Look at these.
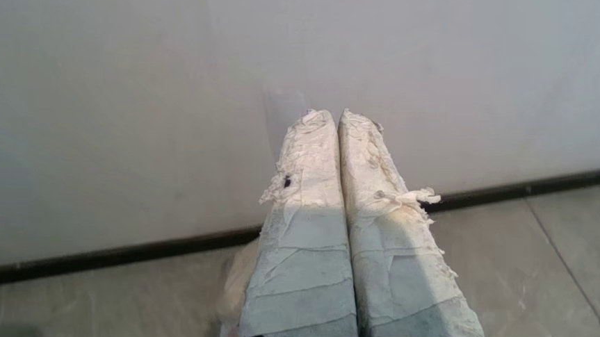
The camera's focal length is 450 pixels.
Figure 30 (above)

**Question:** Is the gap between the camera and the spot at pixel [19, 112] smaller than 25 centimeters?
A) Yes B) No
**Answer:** B

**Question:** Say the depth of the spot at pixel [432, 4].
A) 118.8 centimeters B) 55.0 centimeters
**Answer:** B

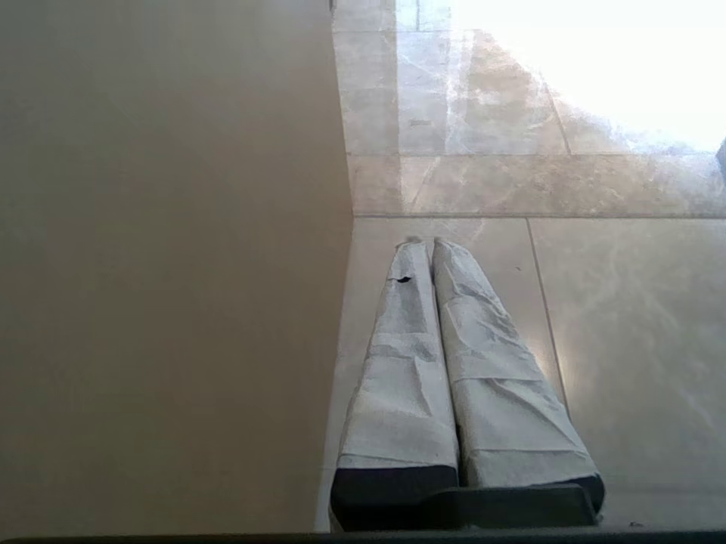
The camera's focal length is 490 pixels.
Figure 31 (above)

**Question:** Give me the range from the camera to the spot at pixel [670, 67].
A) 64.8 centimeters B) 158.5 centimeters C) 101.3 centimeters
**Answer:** B

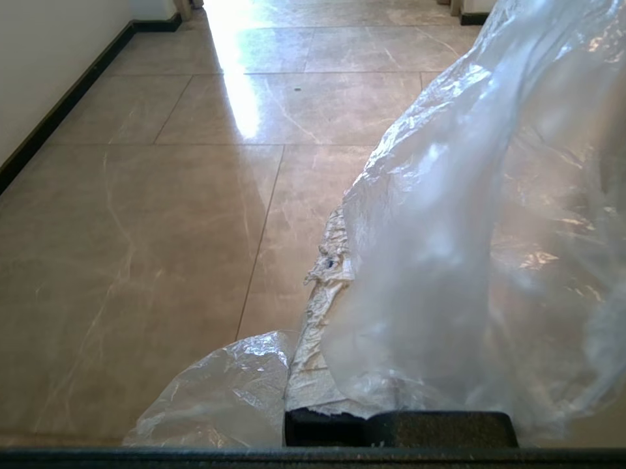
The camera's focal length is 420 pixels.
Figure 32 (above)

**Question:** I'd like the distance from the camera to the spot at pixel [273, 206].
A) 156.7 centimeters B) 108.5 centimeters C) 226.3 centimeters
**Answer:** B

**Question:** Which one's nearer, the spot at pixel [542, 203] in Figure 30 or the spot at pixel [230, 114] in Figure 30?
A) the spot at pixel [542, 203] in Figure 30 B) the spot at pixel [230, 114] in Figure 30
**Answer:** B

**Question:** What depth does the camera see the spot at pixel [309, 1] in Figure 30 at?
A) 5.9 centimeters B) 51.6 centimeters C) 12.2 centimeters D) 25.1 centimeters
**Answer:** B

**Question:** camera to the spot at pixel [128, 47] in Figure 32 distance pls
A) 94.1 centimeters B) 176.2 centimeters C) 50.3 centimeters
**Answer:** B

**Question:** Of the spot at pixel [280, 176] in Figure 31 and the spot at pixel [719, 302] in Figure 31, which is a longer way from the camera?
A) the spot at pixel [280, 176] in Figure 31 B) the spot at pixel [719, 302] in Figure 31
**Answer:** B

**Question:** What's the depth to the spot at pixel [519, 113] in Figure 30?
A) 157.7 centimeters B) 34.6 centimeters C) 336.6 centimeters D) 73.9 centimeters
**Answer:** D

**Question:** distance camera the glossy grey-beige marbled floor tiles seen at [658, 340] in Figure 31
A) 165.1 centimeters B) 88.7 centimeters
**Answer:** B

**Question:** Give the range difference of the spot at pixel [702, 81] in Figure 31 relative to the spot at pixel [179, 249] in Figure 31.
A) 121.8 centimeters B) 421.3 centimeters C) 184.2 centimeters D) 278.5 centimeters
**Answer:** A

